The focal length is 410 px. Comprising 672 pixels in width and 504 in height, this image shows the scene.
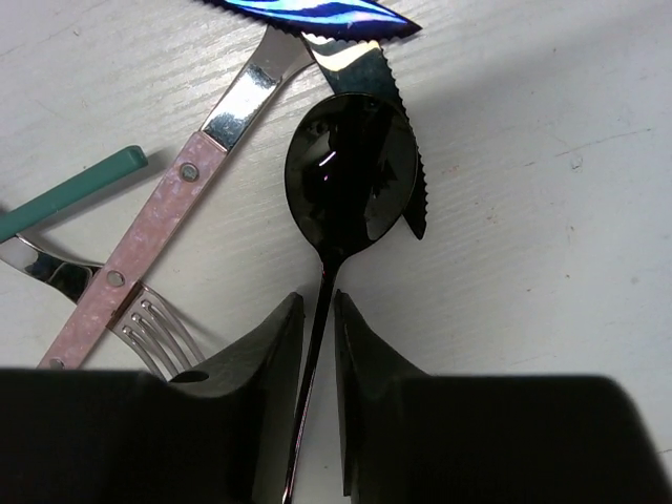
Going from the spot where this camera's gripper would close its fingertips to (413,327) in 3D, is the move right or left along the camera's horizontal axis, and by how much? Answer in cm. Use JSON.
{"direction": "right", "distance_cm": 3.5}

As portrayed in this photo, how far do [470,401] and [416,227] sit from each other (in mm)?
110

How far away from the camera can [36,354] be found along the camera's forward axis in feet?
0.522

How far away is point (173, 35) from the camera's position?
12.3 cm

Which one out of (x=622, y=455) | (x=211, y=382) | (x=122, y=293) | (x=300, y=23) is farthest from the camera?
(x=122, y=293)

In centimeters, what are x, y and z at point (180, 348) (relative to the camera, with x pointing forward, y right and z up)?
(15.6, -5.9, -3.4)

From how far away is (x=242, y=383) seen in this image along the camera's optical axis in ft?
0.230

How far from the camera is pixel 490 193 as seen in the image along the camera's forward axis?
0.445 feet

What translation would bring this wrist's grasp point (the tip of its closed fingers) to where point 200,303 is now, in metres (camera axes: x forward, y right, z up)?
(0.001, -0.044, 0.000)

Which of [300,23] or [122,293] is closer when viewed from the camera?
[300,23]

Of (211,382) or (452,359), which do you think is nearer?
(211,382)

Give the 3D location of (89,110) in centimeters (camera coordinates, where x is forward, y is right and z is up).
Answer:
(13.0, -7.9, 4.7)

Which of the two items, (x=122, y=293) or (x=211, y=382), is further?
(x=122, y=293)

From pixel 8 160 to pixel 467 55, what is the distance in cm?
15.2

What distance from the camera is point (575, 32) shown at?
0.120 m

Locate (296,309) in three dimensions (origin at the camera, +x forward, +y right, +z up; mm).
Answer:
(129, -12, -16)

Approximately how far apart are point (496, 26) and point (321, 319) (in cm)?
10.9

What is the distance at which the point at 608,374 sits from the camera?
15.6cm

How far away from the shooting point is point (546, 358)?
0.155 meters

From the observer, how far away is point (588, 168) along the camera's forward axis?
0.132 metres

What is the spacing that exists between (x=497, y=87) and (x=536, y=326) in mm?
85

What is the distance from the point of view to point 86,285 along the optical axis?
0.145 m

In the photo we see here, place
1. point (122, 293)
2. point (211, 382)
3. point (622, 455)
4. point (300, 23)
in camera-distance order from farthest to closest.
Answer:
point (122, 293)
point (300, 23)
point (211, 382)
point (622, 455)

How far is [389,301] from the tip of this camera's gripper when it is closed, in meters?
0.025

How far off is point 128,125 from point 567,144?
141mm

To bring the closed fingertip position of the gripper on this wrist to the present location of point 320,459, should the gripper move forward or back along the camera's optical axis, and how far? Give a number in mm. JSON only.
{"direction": "forward", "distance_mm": 23}

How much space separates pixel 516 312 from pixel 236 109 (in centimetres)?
11.8
